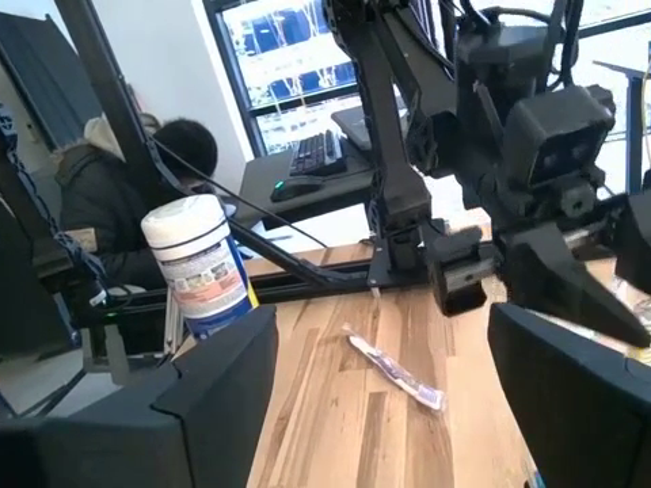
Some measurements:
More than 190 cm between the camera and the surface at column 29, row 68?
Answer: yes
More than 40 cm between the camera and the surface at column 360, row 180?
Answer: yes
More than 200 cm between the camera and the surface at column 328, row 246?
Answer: no
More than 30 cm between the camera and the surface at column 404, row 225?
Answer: yes
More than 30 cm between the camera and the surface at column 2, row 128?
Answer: yes
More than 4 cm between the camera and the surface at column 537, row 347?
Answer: yes
